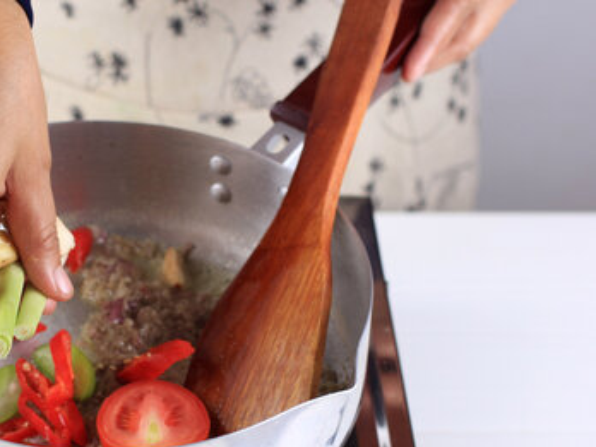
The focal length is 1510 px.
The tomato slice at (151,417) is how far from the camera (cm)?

64.4 centimetres

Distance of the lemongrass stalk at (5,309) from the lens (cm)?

64.3 centimetres

